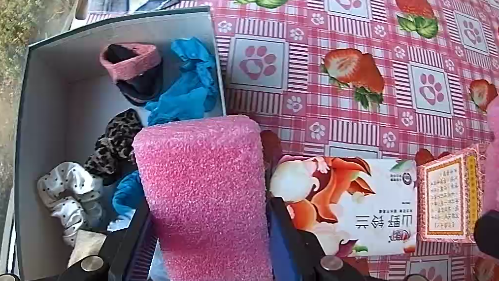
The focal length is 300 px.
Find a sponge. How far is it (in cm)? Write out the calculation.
Pixel: (200, 170)
Opposite edges: (150, 210), (265, 199)
Size in pixels = √((265 - 150)² + (210 - 199)²) = 116 px
Physical size ≈ 4.7 cm
Distance = focal length · physical size / size in pixels = 300 · 4.7 / 116 = 12.2 cm
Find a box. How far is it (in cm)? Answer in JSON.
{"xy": [69, 94], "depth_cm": 36.5}
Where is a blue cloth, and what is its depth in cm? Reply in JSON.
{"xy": [192, 94], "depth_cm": 29.5}
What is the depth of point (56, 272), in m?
0.271
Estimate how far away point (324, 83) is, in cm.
34.4
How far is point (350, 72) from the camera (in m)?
0.344
